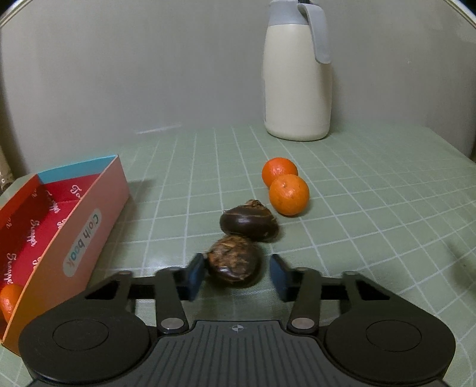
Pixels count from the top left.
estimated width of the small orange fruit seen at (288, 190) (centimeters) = 3.9
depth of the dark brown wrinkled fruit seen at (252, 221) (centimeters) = 17.4
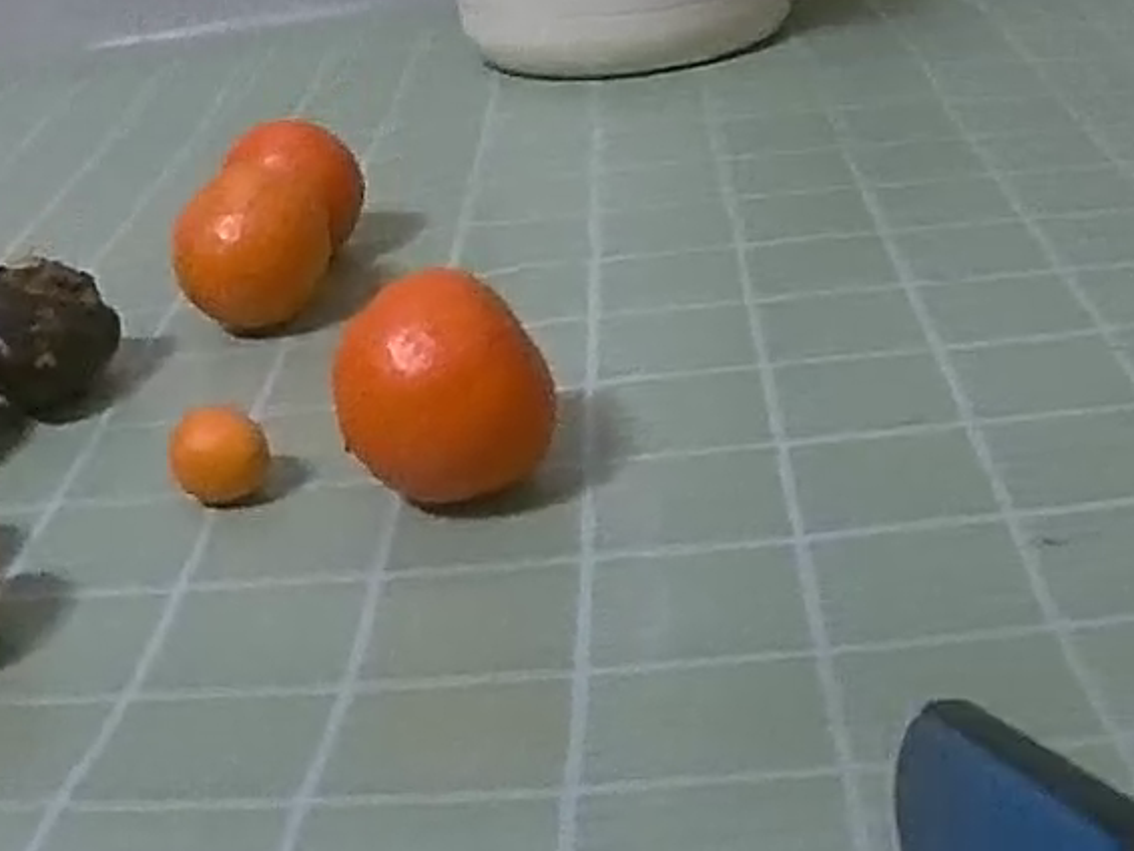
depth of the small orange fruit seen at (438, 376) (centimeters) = 27.0
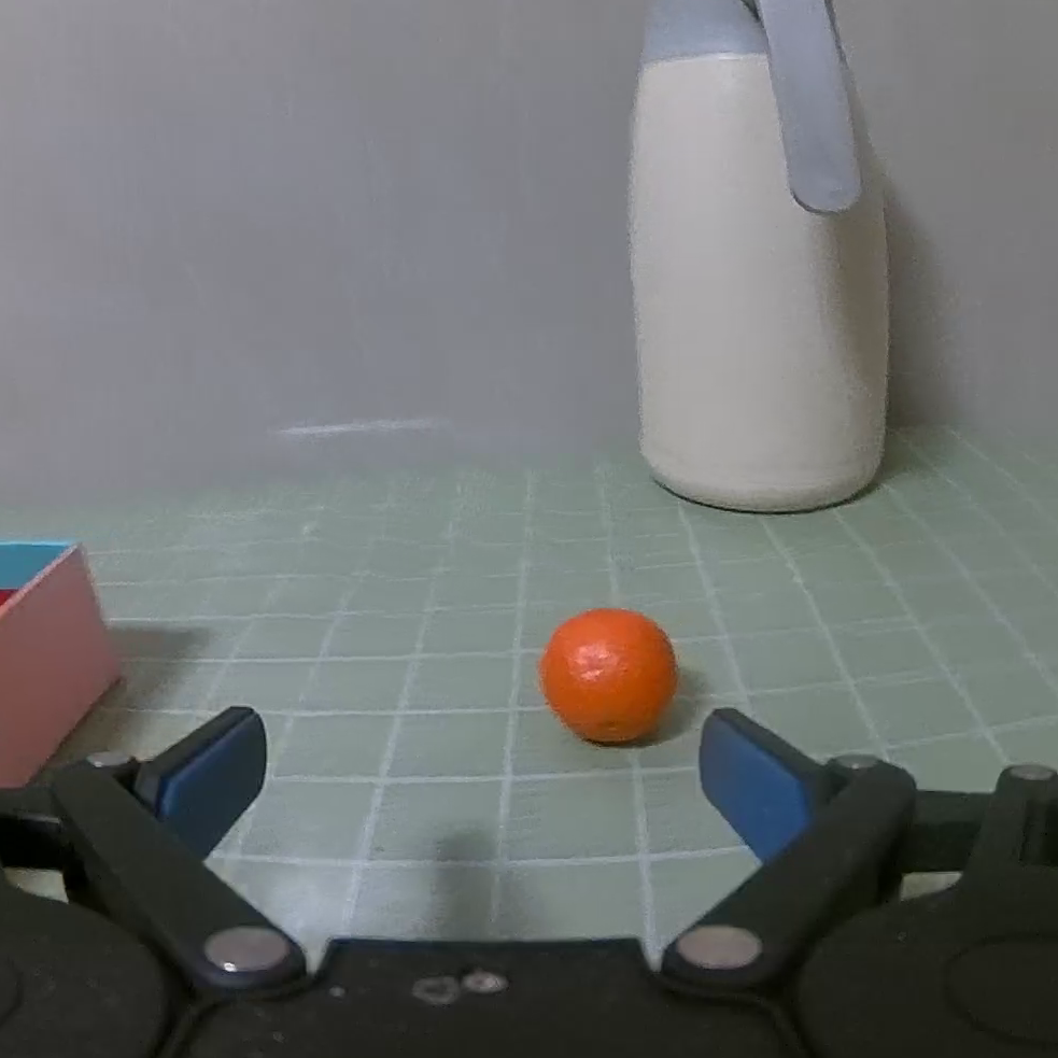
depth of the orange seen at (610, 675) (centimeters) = 22.5
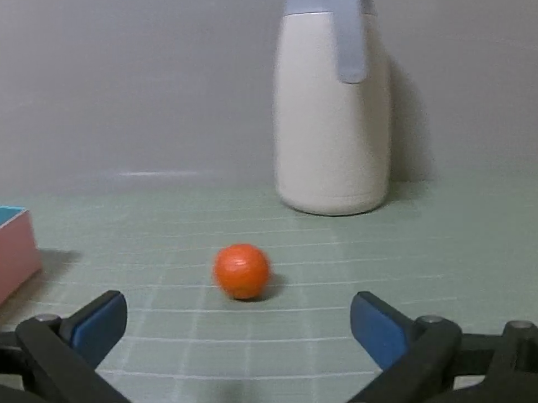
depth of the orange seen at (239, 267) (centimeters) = 28.8
